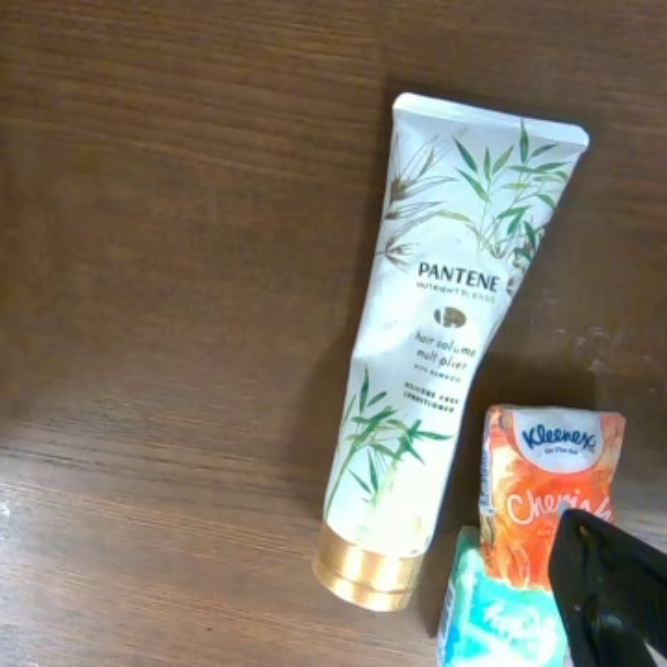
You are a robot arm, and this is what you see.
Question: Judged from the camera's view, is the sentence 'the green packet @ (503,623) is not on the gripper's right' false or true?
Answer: False.

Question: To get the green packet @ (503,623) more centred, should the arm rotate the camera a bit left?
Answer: No.

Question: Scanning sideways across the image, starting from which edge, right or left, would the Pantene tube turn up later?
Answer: Left.

